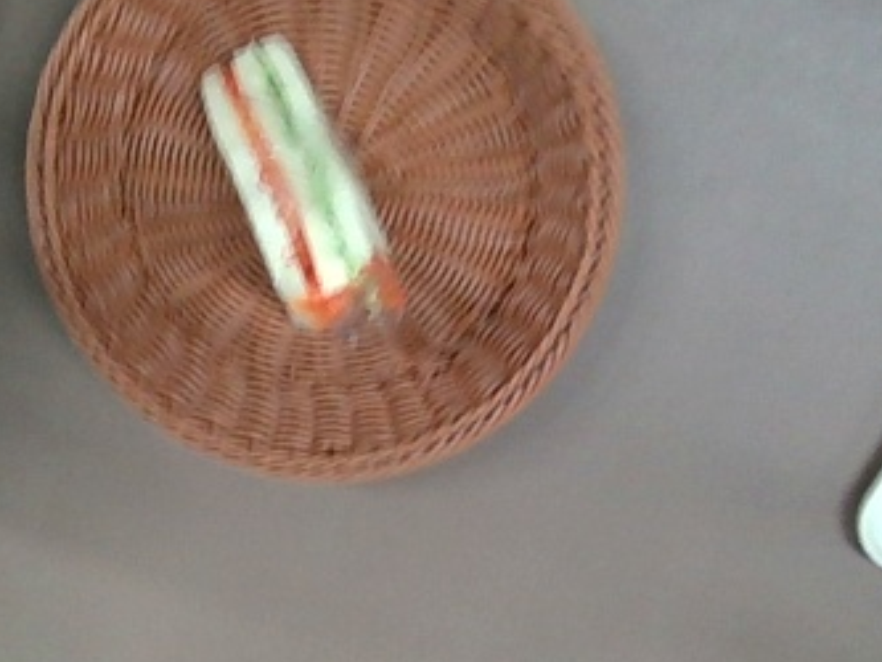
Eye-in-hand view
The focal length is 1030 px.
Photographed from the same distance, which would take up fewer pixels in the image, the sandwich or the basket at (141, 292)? The sandwich
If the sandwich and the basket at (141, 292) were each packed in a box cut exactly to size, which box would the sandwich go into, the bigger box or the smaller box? The smaller box
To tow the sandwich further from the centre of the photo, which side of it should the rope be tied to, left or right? Left
